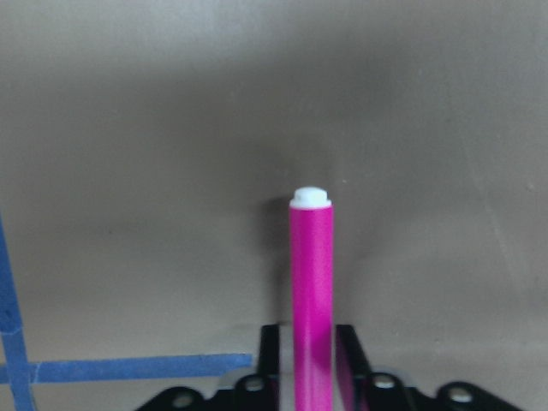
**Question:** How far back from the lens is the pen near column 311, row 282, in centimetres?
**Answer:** About 14.3 centimetres.

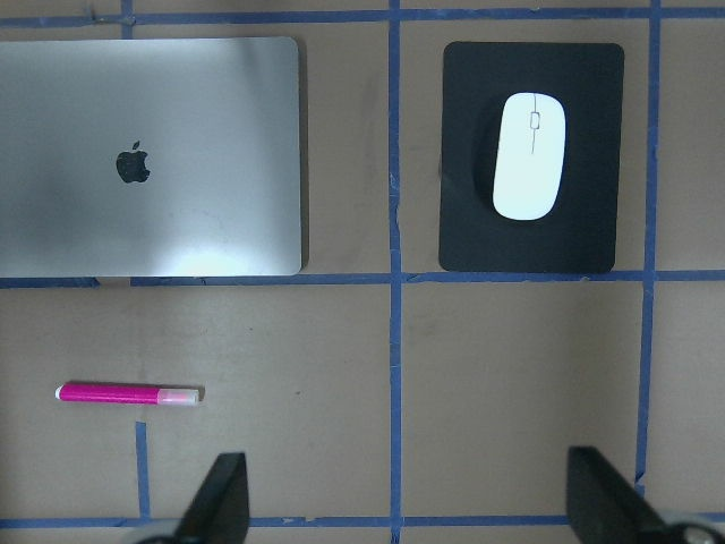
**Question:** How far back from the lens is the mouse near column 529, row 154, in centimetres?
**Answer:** About 46.6 centimetres.

